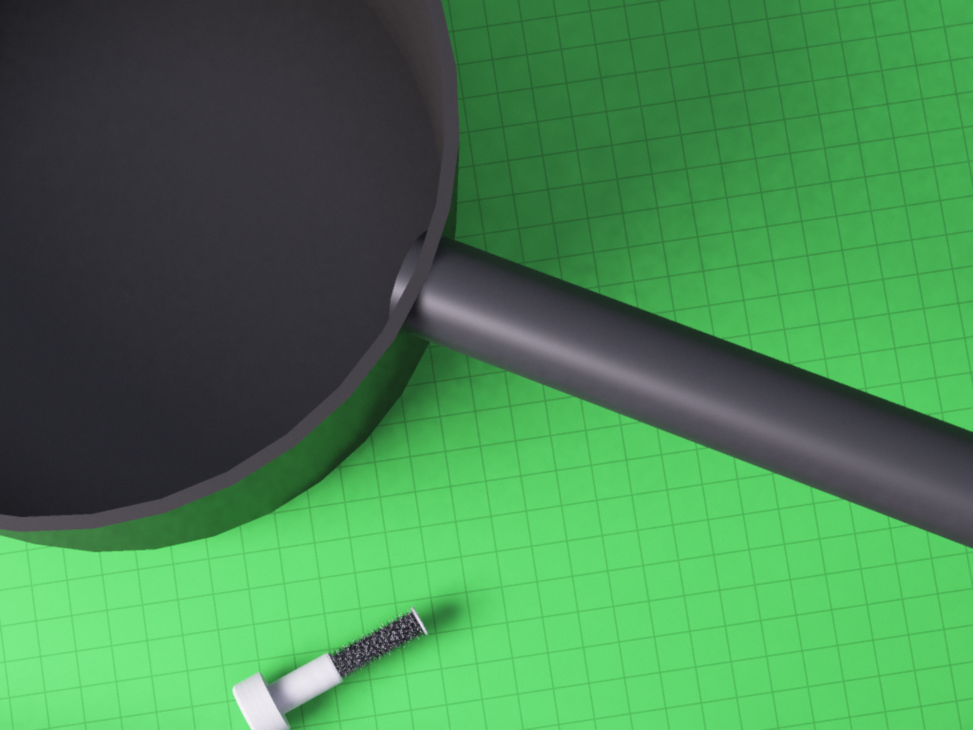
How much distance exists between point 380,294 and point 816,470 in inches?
5.82

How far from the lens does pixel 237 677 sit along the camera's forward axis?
617 millimetres

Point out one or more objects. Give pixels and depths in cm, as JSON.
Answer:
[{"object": "bolt", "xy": [318, 674], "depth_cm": 60.5}]

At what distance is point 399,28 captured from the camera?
615mm

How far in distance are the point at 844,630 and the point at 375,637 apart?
0.364ft

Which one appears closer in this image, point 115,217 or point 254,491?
point 254,491

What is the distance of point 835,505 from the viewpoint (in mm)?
622

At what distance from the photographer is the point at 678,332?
526 mm

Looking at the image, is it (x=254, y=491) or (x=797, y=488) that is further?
(x=797, y=488)

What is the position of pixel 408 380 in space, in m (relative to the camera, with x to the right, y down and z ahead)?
(-0.019, 0.004, 0.623)

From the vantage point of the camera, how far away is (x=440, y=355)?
2.058 ft

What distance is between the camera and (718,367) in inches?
20.46

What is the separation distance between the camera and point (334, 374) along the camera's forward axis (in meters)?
0.623

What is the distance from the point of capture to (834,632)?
0.617 m

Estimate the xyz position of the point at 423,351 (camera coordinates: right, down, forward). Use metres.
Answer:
(-0.015, -0.003, 0.622)

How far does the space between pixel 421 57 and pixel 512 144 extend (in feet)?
0.152

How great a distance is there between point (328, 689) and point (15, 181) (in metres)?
0.144
